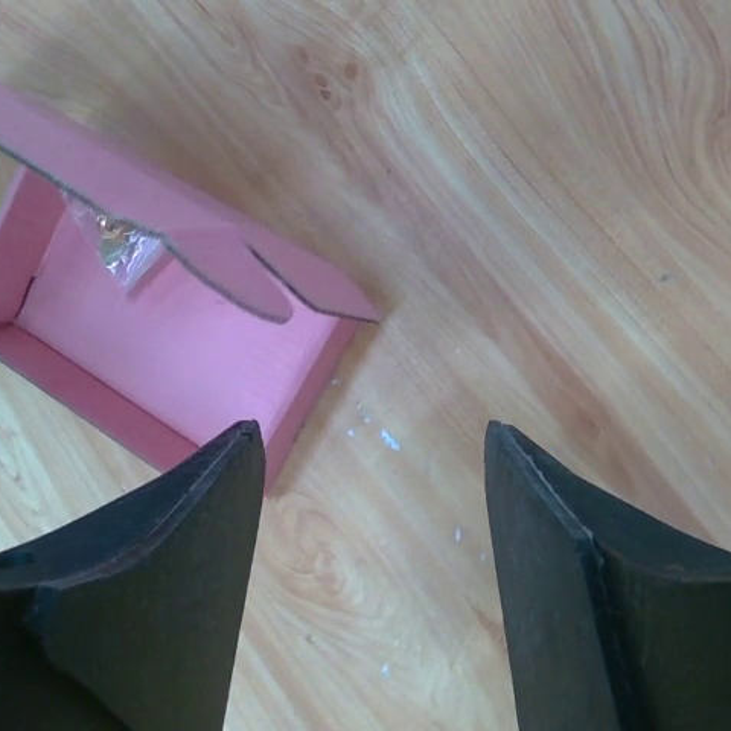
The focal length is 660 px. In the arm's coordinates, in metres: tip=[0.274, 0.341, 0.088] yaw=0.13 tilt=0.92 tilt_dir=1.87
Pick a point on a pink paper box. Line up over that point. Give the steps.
Pink paper box: at (206, 351)
Where the gripper would land: (406, 421)
Gap right in the image: about -0.072 m
Gap up in the image: about 0.025 m
Image right, in the arm's axes = (cos(yaw), sin(yaw)) = (cos(0.13), sin(0.13)) = (0.992, 0.130)
Image up, in the arm's axes = (-sin(yaw), cos(yaw)) = (-0.130, 0.992)
Move = gap right * image right + gap up * image up = -0.072 * (0.992, 0.130) + 0.025 * (-0.130, 0.992) = (-0.075, 0.015) m
Goal = tip + move = (0.274, 0.341) + (-0.075, 0.015) = (0.199, 0.356) m
Length of the move = sqrt((-0.075)^2 + 0.015^2) = 0.076 m
Lined up before moving (within 0.02 m)? 0.076 >= 0.02, so no
